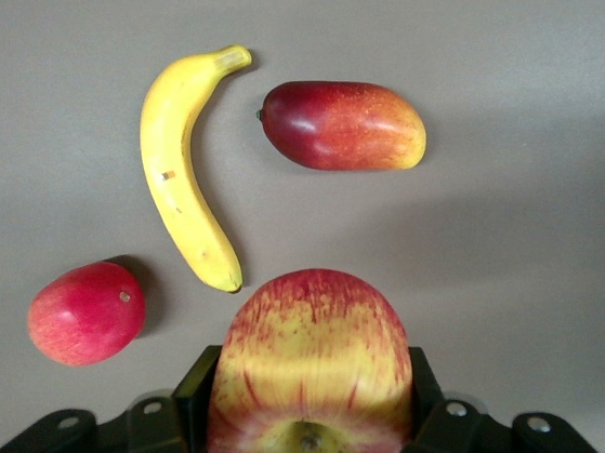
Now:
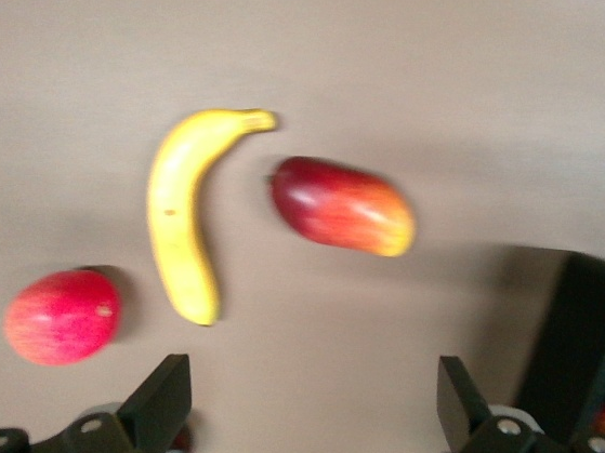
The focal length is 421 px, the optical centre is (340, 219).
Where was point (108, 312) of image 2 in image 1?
[131, 299]
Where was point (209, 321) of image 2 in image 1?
[235, 286]
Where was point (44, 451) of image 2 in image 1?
on the gripper
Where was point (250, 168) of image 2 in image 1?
[240, 115]
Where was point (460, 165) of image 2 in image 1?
[462, 56]
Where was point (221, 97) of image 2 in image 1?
[191, 48]
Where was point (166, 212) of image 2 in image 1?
[162, 177]
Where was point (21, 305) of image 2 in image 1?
[40, 305]
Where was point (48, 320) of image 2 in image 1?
[69, 316]
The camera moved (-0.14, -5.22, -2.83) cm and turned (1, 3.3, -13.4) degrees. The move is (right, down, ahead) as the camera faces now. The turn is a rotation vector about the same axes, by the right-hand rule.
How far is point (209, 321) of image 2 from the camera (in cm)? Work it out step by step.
Same point in image 1: (235, 286)
Lens distortion: small
Without the rotation = (235, 286) rotated by (-1, -3.3, 13.4) degrees = (195, 265)
Disparity in y = 265 − 321 = -56 px
Pixels from centre = 265 − 219 = 46 px
Depth = (focal length × move down − pixels from centre × move ahead) ÷ disparity = (421 × (-5.22) − 46 × (-2.83)) ÷ (-56) = (-2197.62 − (-130.18)) ÷ (-56) = -2067.44 ÷ (-56) = 36.9 cm
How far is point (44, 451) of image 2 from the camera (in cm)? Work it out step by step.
Same point in image 1: it moves with the camera, so can't triangulate
Estimated depth ≈ 10.1 cm
